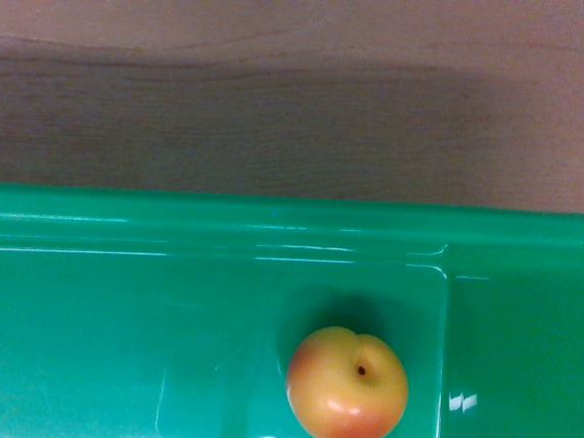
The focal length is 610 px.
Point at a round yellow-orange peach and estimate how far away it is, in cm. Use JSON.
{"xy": [347, 386], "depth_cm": 29.7}
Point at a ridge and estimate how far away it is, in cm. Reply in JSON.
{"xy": [441, 363], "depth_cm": 35.6}
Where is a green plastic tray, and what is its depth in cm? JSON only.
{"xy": [91, 333], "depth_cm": 33.7}
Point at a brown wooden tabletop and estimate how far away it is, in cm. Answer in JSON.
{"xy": [242, 111], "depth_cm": 33.6}
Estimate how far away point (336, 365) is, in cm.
30.2
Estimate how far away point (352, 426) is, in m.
0.298
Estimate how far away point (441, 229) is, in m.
0.217
